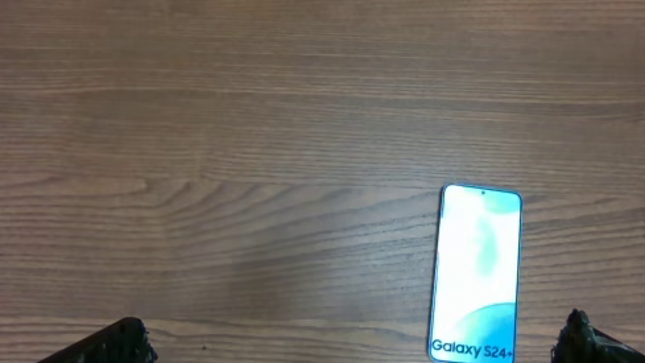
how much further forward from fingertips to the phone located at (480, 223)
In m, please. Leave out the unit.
0.270

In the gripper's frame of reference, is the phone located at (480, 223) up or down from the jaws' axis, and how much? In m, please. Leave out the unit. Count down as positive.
0.127

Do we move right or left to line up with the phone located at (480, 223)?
right

